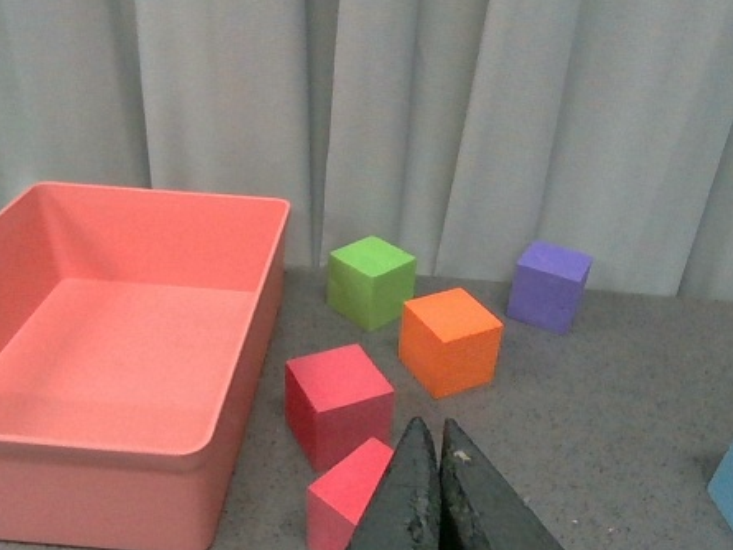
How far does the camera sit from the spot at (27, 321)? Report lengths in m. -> Around 0.59 m.
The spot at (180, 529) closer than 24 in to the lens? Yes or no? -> yes
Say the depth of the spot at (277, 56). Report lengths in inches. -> 24 in, roughly.
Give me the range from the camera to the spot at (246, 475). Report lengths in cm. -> I'd say 45 cm.
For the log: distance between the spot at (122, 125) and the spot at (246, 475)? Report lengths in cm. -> I get 40 cm.
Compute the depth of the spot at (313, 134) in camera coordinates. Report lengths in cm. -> That's 67 cm.
